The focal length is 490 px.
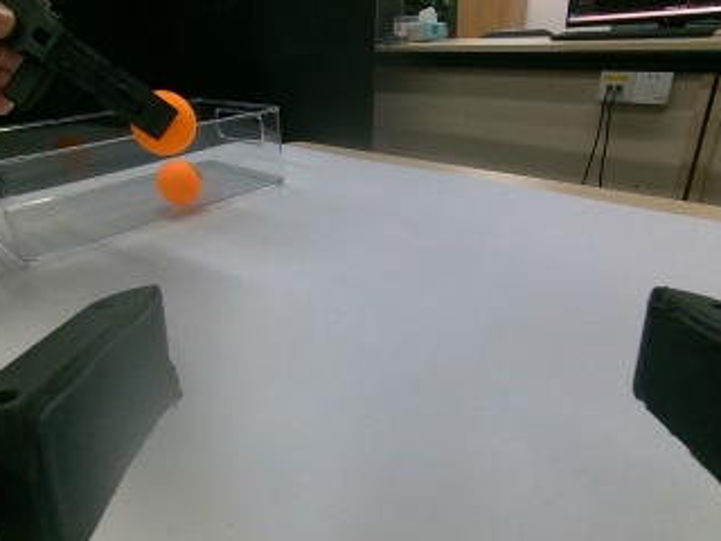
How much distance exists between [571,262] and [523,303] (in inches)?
2.57

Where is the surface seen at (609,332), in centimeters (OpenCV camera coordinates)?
(12.7, 3.1, 24.9)

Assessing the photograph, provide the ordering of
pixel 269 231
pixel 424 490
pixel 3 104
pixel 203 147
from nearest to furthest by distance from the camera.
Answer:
pixel 424 490 → pixel 3 104 → pixel 269 231 → pixel 203 147

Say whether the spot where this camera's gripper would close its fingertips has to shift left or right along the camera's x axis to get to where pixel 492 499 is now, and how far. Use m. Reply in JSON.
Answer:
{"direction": "right", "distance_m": 0.038}

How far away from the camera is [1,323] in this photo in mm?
287

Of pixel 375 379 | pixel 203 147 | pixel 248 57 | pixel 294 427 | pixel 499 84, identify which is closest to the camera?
pixel 294 427

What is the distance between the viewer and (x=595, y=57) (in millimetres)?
1349

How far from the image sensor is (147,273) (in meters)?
0.337

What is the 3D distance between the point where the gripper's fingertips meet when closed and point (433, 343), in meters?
0.142

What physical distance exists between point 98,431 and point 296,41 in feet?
3.239

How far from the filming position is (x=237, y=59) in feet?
2.843

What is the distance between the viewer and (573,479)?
0.173 m

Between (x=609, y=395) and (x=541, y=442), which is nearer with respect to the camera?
(x=541, y=442)

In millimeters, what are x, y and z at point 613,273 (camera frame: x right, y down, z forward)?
(156, 2, 303)

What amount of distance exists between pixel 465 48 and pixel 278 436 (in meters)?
1.578

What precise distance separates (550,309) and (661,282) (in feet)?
0.253

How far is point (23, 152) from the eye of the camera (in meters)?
0.427

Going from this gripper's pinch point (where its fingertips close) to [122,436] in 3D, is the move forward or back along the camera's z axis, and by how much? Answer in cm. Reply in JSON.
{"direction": "back", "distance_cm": 3.9}

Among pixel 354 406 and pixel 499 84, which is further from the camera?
pixel 499 84

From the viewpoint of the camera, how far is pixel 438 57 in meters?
1.666

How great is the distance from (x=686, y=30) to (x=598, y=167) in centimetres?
40.6

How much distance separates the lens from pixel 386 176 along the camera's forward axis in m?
0.508

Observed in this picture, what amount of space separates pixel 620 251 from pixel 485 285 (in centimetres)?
10.5

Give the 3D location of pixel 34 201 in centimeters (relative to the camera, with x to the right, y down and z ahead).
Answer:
(-22.8, -4.8, 33.8)

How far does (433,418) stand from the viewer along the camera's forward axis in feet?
0.665

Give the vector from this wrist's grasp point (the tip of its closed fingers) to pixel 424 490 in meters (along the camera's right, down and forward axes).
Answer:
(0.015, 0.071, 0.060)

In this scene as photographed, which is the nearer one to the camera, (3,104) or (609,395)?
(609,395)
